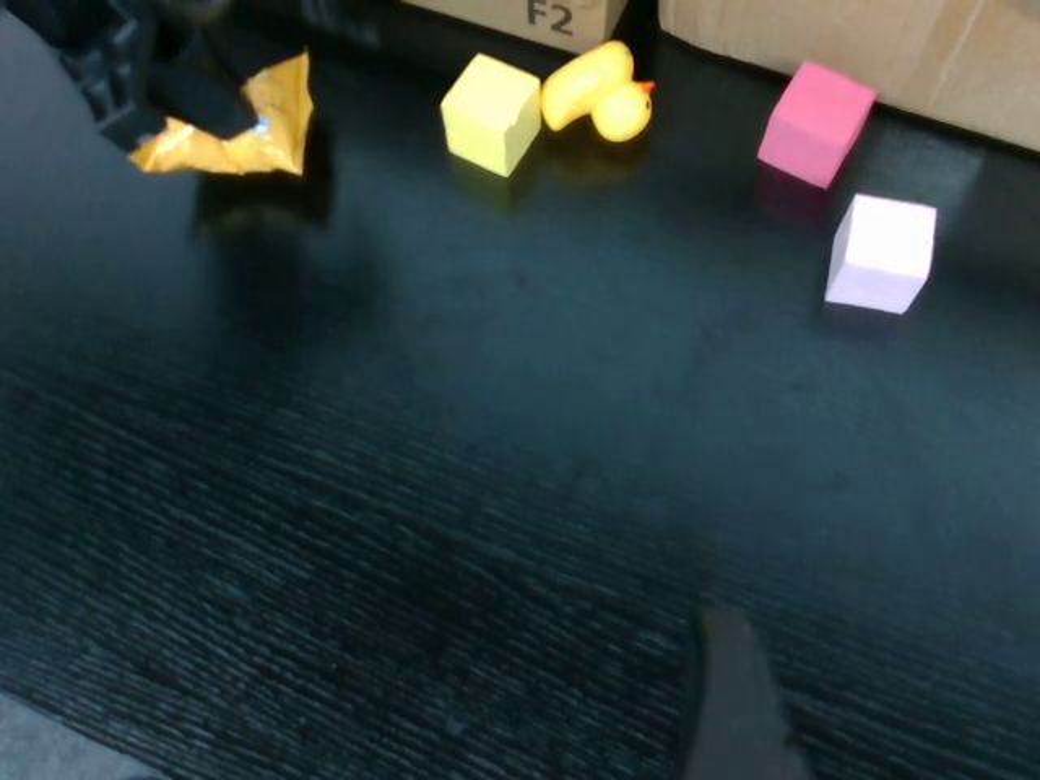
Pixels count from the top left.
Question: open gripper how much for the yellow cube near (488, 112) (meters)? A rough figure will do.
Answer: Width-wise, the yellow cube near (488, 112) comes in at 0.05 meters.

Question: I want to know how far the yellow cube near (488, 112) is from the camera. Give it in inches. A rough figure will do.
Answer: The z-distance from the camera to the yellow cube near (488, 112) is 19 inches.

